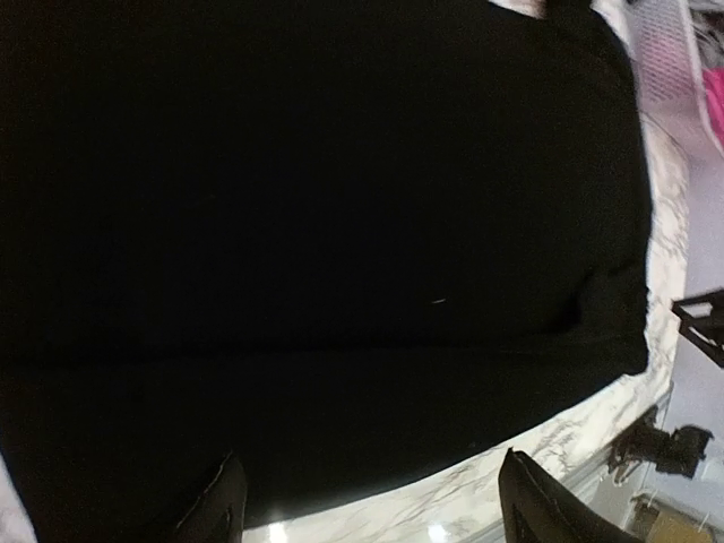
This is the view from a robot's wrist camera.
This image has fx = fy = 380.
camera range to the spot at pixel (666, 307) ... 52 cm.
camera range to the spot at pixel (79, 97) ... 14 cm.
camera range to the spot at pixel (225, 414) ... 20 cm.
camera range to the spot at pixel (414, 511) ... 29 cm.
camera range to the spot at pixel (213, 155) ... 18 cm.
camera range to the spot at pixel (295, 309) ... 21 cm.
